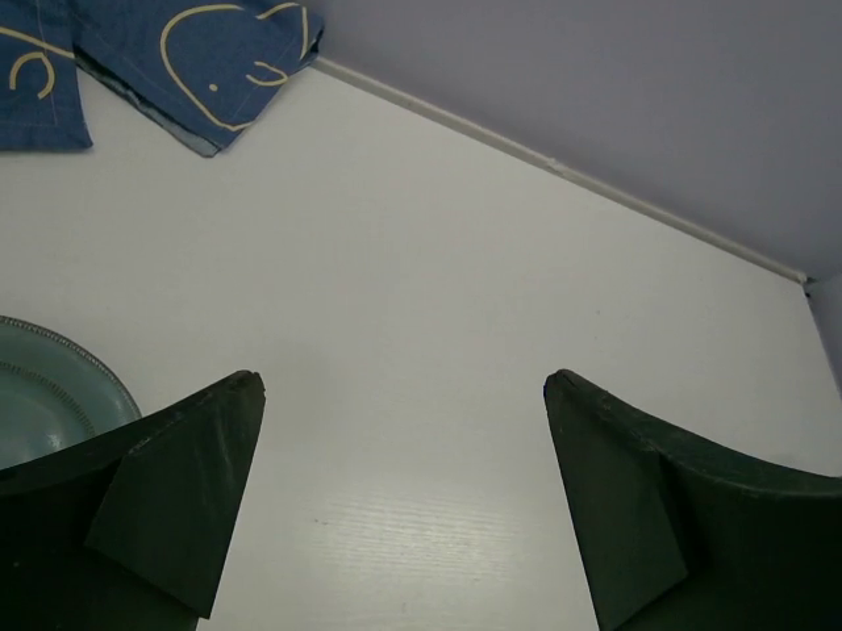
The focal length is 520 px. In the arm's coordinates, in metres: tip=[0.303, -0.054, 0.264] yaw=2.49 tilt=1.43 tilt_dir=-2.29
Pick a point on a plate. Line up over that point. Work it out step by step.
Plate: pixel (46, 396)
Where the gripper would land: (261, 514)
Offset right in the image ≈ -0.139 m
Offset up in the image ≈ 0.056 m
Image right, in the arm's axes = (cos(yaw), sin(yaw)) = (cos(2.49), sin(2.49)) = (-0.795, 0.606)
Image up, in the arm's axes = (-sin(yaw), cos(yaw)) = (-0.606, -0.795)
Move = offset right · image right + offset up · image up = -0.139 · (-0.795, 0.606) + 0.056 · (-0.606, -0.795) = (0.077, -0.129) m
Goal = tip + move = (0.303, -0.054) + (0.077, -0.129) = (0.380, -0.183) m
Length of the move = √(0.077² + (-0.129)²) = 0.150 m
Lined up to begin with (within 0.02 m)? 0.150 ≥ 0.02, so no
